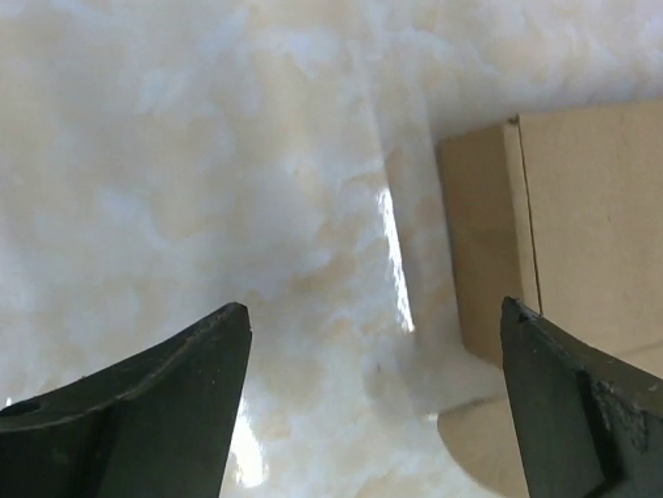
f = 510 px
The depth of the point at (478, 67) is 8 inches.
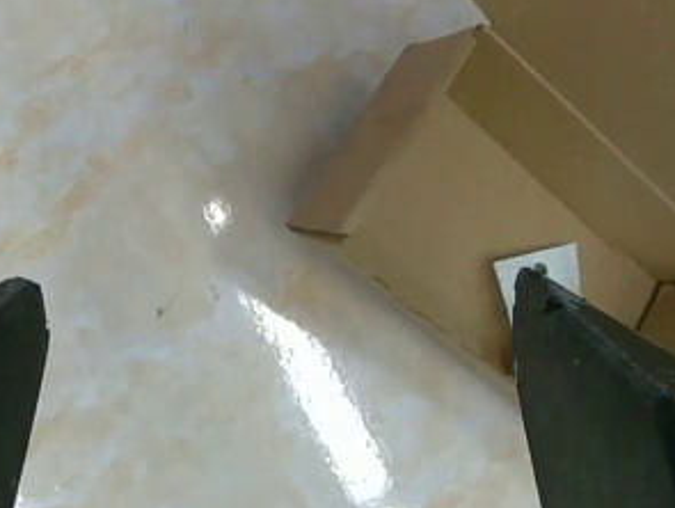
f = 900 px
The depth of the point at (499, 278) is 16 inches.
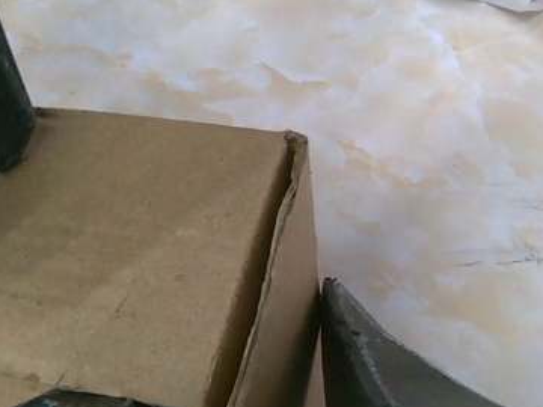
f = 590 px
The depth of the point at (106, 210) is 4 inches.
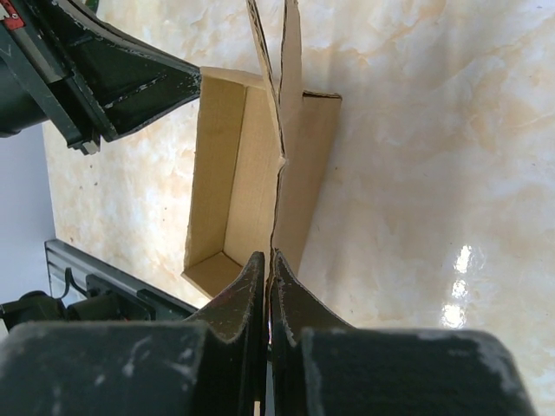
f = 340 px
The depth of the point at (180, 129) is 14 inches.
